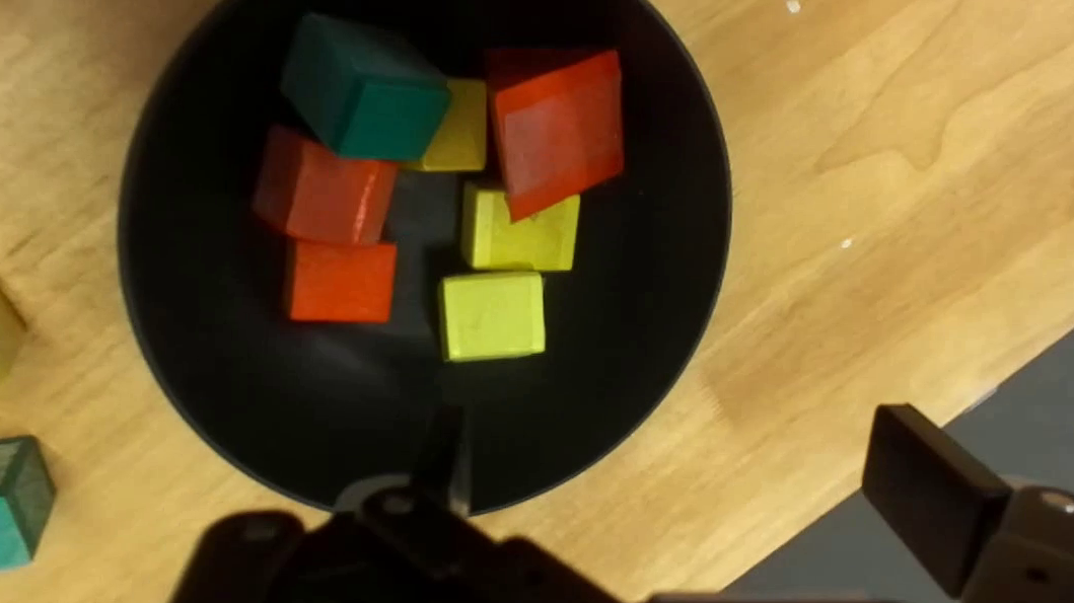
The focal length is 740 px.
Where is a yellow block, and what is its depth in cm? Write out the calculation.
Pixel: (527, 244)
Endpoints: (462, 224), (575, 238)
Span in pixels = sqrt((575 - 462)^2 + (238 - 224)^2) = 114 px
Actual span ≈ 3.9 cm
Depth = focal length * actual span / span in pixels = 740 * 3.9 / 114 = 25.3 cm
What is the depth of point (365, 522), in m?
0.110
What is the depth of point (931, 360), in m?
0.385
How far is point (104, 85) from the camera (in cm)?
21.6
